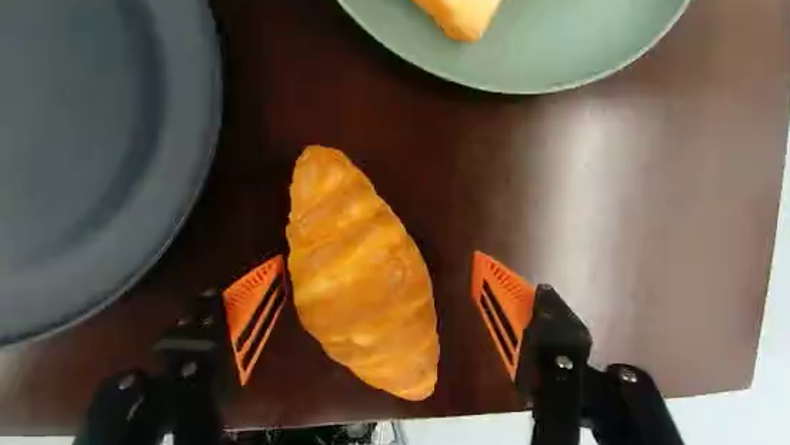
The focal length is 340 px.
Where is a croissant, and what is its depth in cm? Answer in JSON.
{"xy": [357, 269], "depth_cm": 15.1}
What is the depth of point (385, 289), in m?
0.15
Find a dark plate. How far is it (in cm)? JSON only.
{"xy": [66, 99], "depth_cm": 16.0}
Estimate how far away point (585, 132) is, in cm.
20.9
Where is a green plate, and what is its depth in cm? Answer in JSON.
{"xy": [583, 9], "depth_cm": 19.6}
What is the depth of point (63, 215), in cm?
16.4
